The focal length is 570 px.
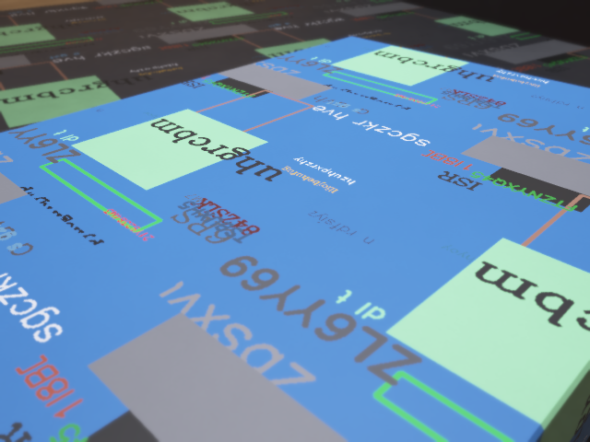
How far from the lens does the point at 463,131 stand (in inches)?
8.17

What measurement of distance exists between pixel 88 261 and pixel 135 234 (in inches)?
0.57

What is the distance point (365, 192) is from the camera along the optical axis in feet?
0.551

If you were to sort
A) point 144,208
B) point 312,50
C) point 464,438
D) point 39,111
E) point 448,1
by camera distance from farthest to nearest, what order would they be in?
point 448,1 → point 39,111 → point 312,50 → point 144,208 → point 464,438

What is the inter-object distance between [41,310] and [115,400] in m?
0.033

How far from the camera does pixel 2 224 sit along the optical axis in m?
0.154

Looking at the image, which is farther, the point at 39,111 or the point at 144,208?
the point at 39,111

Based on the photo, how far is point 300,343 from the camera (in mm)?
114

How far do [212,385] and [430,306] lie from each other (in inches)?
1.95

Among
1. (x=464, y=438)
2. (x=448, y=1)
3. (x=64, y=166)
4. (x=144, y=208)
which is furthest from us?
(x=448, y=1)

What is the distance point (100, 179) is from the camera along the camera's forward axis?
0.578ft

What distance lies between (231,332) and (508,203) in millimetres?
90

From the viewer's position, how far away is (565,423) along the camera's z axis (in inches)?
4.44

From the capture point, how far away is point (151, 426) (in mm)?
97

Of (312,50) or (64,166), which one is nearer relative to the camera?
(64,166)

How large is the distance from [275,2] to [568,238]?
59.9 centimetres

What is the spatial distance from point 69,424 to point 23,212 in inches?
3.17

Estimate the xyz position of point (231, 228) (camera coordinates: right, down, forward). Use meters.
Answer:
(-0.017, 0.002, 0.151)

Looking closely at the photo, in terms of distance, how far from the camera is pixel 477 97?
239 millimetres

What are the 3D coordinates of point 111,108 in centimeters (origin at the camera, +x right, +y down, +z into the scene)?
(-7.3, -4.5, 22.9)

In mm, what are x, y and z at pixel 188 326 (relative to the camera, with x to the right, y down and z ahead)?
(-22, 22, 119)

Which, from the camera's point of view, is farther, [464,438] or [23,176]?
[23,176]

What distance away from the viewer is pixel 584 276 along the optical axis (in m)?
0.133
